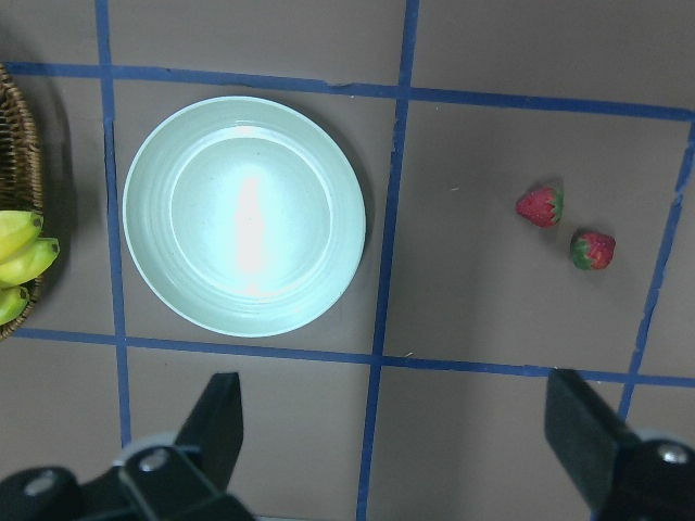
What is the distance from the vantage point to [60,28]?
0.40 meters

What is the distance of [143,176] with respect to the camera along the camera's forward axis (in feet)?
1.34

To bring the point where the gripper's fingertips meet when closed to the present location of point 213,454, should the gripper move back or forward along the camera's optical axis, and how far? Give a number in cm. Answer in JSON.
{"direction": "back", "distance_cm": 4.2}

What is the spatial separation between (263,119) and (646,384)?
1.391ft

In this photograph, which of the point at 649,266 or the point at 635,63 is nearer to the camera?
the point at 635,63

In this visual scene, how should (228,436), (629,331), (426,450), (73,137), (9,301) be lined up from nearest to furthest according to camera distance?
(228,436) < (9,301) < (73,137) < (629,331) < (426,450)

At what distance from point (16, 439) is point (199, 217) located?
309 millimetres

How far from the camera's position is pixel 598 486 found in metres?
0.11

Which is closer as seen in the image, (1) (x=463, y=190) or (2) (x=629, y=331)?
(1) (x=463, y=190)

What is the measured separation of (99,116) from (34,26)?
8.1 cm

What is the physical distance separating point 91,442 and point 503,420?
408 millimetres

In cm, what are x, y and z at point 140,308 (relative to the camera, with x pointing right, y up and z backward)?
(-19.7, -4.6, -46.4)

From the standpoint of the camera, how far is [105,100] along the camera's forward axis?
41.2 centimetres

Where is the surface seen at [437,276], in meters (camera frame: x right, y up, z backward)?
(0.072, -0.016, -0.451)

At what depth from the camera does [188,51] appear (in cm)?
40.1

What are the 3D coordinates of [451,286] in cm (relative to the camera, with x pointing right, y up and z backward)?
(8.5, -2.4, -45.4)

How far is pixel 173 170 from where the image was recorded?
41.6 cm

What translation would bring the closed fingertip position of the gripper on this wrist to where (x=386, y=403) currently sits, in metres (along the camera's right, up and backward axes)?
(0.017, -0.100, -0.329)

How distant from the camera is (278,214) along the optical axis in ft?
1.41

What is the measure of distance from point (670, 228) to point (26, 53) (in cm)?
55.2

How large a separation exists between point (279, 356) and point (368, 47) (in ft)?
0.92

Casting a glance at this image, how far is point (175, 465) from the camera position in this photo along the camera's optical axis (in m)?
0.10

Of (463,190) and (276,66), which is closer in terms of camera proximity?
(276,66)

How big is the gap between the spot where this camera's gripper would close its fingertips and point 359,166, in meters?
0.29

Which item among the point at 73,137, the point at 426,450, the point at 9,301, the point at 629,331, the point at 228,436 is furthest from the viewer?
the point at 426,450

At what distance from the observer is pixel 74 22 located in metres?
0.40

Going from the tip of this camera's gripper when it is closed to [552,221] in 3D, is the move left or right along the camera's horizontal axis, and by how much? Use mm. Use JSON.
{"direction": "right", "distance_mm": 146}
